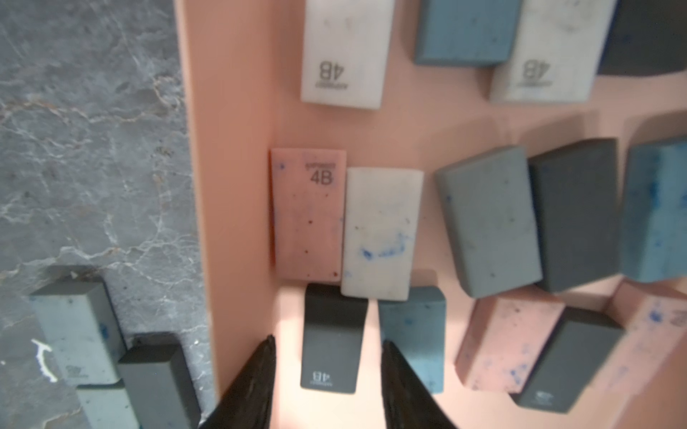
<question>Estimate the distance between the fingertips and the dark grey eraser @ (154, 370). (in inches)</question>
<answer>3.3</answer>
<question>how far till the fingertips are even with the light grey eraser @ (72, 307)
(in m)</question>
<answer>0.012</answer>
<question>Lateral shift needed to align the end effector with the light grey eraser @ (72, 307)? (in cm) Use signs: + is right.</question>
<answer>-11.2</answer>
